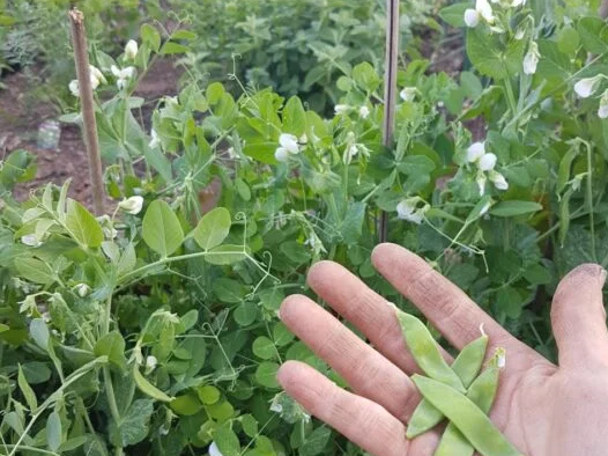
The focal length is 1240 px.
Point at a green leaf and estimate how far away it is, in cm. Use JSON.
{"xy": [162, 229], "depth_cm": 97.6}
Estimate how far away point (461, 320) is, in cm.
107.6
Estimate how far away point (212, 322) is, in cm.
111.0
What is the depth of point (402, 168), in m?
1.055
